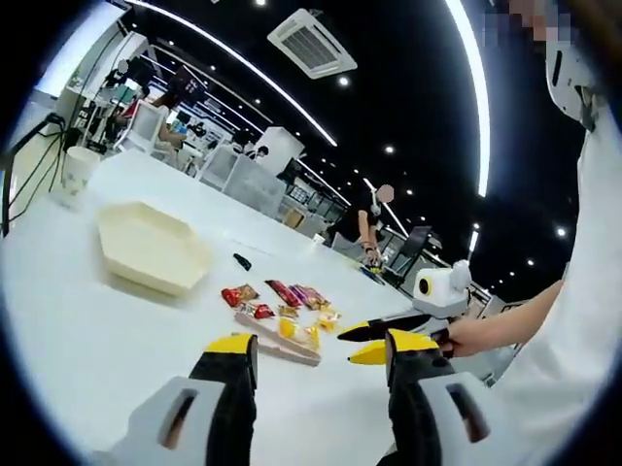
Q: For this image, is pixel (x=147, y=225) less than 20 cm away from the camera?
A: No.
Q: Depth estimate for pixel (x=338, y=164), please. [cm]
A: Approx. 524.4 cm.
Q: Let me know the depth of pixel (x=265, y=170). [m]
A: Approx. 1.258 m.
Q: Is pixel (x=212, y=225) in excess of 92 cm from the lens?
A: No.
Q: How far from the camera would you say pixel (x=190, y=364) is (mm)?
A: Approx. 143 mm.
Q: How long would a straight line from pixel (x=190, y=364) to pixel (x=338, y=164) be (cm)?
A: Approx. 556.6 cm.
